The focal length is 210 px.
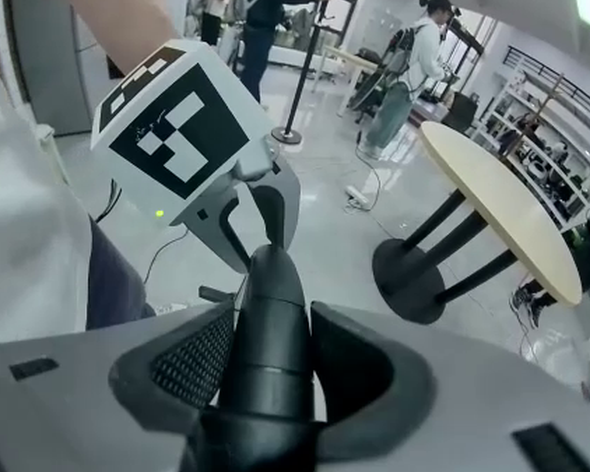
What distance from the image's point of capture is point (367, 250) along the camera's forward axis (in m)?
1.276

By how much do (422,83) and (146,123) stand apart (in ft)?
6.366

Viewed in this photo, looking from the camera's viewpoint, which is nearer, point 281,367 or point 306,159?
point 281,367

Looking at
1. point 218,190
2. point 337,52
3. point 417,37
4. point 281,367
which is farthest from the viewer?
point 337,52

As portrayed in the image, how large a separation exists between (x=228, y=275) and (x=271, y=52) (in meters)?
4.442

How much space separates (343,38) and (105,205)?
18.591 ft

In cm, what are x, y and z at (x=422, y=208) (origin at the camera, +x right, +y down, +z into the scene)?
(113.3, -21.0, 174.1)

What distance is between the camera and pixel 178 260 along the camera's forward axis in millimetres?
925

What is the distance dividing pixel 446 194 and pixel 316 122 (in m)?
1.659

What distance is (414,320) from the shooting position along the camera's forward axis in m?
1.085

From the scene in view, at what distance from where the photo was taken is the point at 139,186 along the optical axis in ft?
0.302

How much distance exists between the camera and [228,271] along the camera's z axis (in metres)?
0.975

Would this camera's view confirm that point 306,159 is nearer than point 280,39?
Yes

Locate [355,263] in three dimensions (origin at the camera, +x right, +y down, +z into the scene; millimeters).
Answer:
(342, 157, 1198)

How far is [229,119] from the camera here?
96 millimetres

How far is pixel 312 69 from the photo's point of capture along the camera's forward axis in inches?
145.03

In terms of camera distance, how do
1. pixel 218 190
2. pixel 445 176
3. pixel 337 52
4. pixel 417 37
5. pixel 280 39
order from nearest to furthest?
pixel 218 190 → pixel 417 37 → pixel 337 52 → pixel 445 176 → pixel 280 39

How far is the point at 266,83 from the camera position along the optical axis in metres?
2.630

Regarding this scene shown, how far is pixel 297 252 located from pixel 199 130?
1051 mm

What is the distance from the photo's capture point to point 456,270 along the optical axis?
1.421 meters

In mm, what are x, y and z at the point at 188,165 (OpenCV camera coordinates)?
(-58, -37, 101)

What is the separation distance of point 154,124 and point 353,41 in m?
5.493

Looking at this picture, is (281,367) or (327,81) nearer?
(281,367)
